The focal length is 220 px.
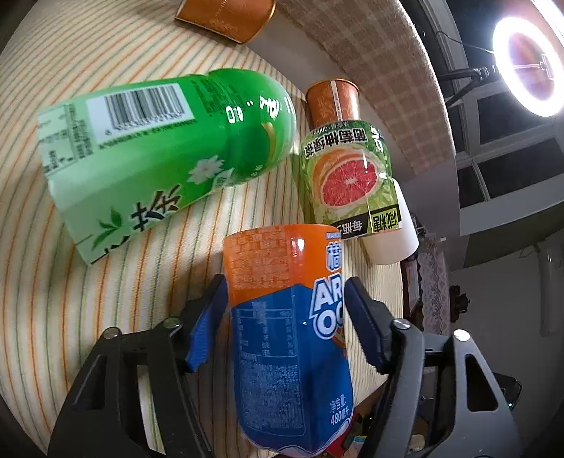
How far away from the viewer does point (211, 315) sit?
88mm

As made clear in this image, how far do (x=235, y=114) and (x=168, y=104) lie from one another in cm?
2.7

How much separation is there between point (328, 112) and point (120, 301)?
25.5 cm

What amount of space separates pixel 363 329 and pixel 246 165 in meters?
0.088

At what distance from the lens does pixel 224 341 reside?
0.382 ft

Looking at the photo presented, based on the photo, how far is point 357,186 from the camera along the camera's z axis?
0.157 metres

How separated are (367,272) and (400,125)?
0.275m

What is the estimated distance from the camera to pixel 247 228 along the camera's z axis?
15.1 centimetres

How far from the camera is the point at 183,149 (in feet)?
0.210

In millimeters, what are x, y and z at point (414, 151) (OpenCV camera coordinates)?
(285, -167, 393)

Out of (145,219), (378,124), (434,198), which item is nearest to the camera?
(145,219)

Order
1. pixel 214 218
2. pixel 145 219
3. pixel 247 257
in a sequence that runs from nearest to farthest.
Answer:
1. pixel 145 219
2. pixel 247 257
3. pixel 214 218

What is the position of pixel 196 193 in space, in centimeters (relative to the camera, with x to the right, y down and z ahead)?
(-3.5, -1.4, 8.4)

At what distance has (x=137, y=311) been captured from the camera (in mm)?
86

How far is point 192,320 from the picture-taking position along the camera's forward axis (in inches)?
3.05

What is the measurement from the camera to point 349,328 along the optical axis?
220mm

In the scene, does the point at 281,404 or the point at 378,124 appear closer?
the point at 281,404

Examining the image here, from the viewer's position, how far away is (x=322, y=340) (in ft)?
0.283

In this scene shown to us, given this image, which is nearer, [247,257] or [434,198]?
[247,257]

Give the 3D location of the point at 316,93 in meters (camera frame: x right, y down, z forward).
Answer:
(0.041, -0.164, 0.230)

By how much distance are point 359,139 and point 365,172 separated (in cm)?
2.8

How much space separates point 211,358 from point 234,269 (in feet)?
0.199

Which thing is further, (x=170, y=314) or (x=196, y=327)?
(x=170, y=314)
